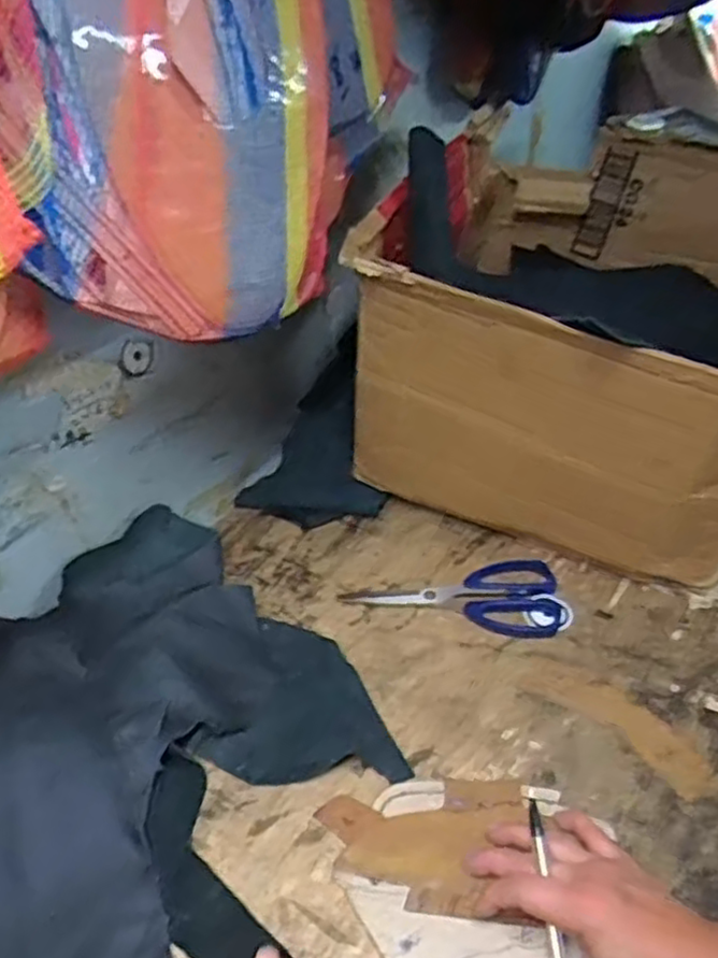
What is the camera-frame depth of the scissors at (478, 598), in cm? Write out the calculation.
Edge pixels: (339, 600), (563, 600)
Real span parallel to the image plane ≈ 19.7 cm
Apparent span = 563 - 339 = 224 px
Focal length ≈ 740 px
Distance from the camera = focal length × real span / apparent span = 740 × 19.7 / 224 = 65.1 cm
